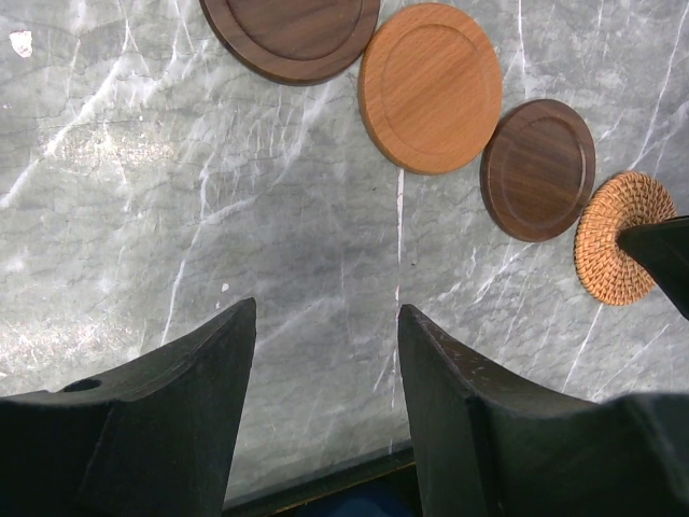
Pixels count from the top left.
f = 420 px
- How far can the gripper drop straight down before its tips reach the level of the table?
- 8.5 cm.
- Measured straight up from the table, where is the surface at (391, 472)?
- 2.1 cm.
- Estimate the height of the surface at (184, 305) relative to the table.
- 0.0 cm.
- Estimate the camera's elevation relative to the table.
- 22.2 cm.
